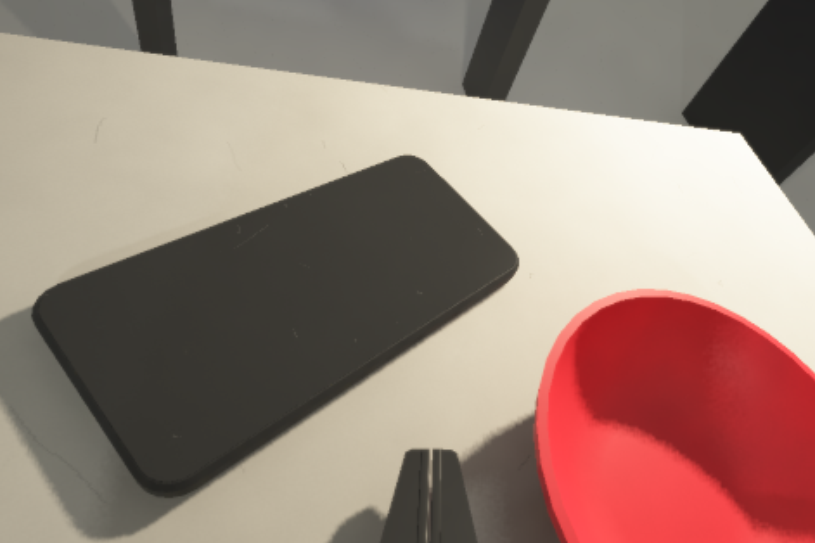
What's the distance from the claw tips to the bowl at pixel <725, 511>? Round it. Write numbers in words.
ten centimetres
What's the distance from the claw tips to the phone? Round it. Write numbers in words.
six centimetres
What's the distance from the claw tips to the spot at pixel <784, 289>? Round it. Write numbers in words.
twenty-one centimetres
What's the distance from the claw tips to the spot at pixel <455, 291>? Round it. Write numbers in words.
six centimetres
